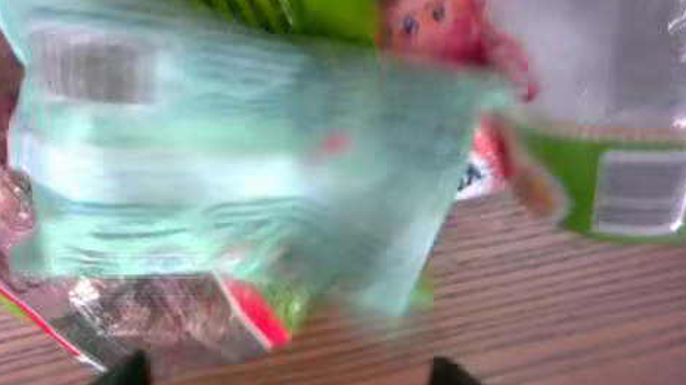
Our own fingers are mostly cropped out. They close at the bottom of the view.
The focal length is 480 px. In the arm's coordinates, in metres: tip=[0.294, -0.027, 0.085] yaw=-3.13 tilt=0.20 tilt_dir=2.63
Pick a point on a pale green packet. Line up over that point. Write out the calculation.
Pale green packet: at (250, 161)
Where the gripper would land: (262, 259)
Error right in the picture ≈ -0.003 m
Error up in the picture ≈ 0.028 m
Picture right, in the arm's axes = (cos(yaw), sin(yaw)) = (cos(-3.13), sin(-3.13)) = (-1.000, -0.012)
Picture up, in the arm's axes = (-sin(yaw), cos(yaw)) = (0.012, -1.000)
Move = error right * picture right + error up * picture up = -0.003 * (-1.000, -0.012) + 0.028 * (0.012, -1.000) = (0.003, -0.028) m
Goal = tip + move = (0.294, -0.027) + (0.003, -0.028) = (0.297, -0.055) m
Length of the move = sqrt(0.003^2 + (-0.028)^2) = 0.028 m
Already lined up (within 0.02 m)? 0.028 >= 0.02, so no
